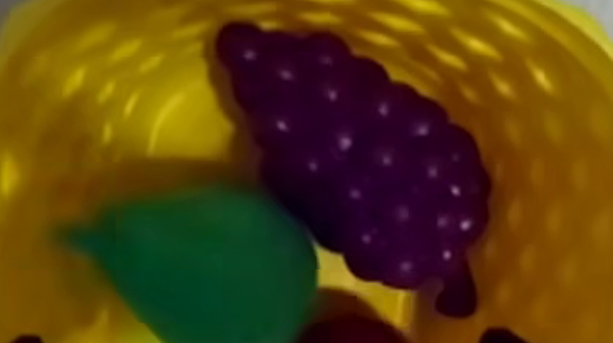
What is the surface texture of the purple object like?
It is covered in rounded, shiny bumps.
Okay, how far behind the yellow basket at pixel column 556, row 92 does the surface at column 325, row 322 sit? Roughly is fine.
5 cm
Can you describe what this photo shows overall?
The view looks down into a yellow container holding what look like toy fruits. A dark purple bunch of grapes lies next to a green, pear-shaped item. Part of a dark red, rounded object shows at the bottom edge.
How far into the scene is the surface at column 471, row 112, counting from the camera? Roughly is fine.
24 cm
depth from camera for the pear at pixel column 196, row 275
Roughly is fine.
21 cm
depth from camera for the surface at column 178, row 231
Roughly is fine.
21 cm
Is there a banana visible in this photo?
No, there is no banana in view.
